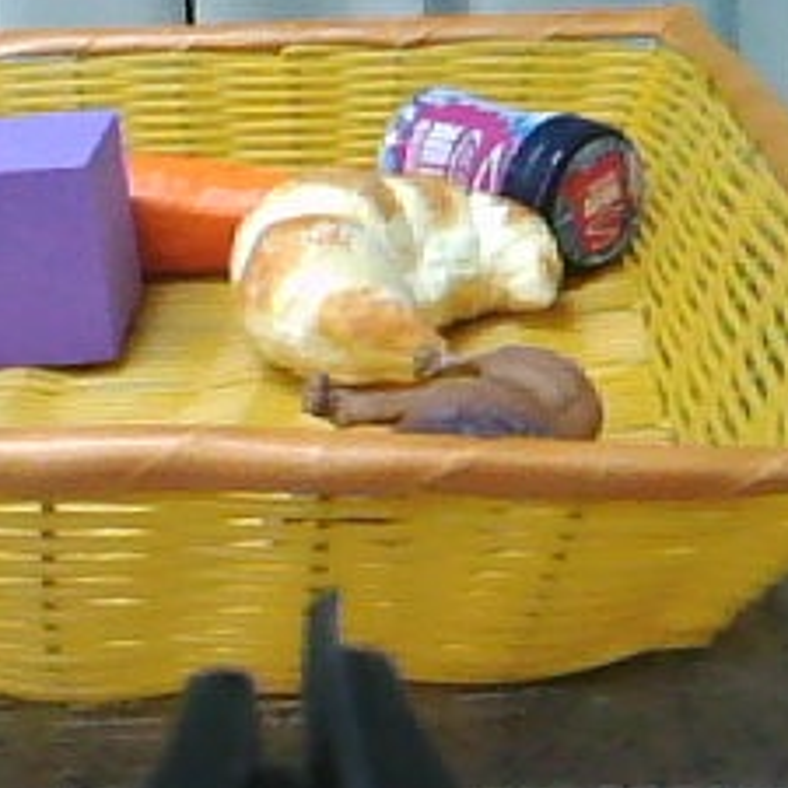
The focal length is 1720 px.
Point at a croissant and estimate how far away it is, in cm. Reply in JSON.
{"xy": [355, 260], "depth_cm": 45.9}
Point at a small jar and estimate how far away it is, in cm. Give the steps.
Position in the image: (572, 169)
Edges: (410, 101), (639, 222)
Size in pixels = sqrt((639 - 410)^2 + (222 - 101)^2) = 259 px
Physical size ≈ 8.4 cm
Depth = focal length * physical size / size in pixels = 1720 * 8.4 / 259 = 55.8 cm
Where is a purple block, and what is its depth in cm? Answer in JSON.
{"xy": [12, 208], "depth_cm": 47.7}
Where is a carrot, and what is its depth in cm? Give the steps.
Position in the image: (190, 197)
Edges: (206, 159), (206, 271)
Size in pixels = 271 - 159 = 112 px
Physical size ≈ 3.6 cm
Depth = focal length * physical size / size in pixels = 1720 * 3.6 / 112 = 55.3 cm
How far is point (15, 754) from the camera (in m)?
0.323
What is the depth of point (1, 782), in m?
0.314
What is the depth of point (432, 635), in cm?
30.1
